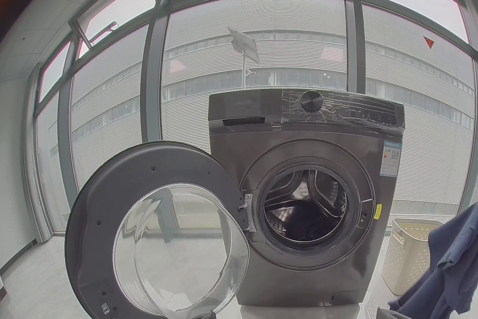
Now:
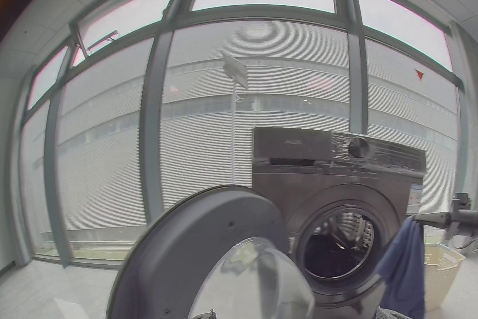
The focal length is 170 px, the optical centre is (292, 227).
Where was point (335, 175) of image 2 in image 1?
[289, 131]
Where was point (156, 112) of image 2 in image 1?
[157, 93]
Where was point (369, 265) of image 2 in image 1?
[342, 230]
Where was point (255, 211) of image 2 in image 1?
[182, 160]
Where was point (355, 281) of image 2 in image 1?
[323, 245]
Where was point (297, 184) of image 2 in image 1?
[250, 142]
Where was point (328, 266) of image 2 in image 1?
[304, 230]
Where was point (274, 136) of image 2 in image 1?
[226, 100]
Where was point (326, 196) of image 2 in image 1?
[281, 153]
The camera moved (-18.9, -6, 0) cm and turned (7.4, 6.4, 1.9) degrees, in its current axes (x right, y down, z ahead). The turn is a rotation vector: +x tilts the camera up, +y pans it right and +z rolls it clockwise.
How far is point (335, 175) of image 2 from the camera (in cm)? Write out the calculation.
Match in image 1: (289, 131)
Lens distortion: too large to triangulate
Depth ≈ 45.4 cm
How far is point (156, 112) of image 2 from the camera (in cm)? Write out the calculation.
Match in image 1: (157, 93)
Lens distortion: too large to triangulate
Depth ≈ 82.8 cm
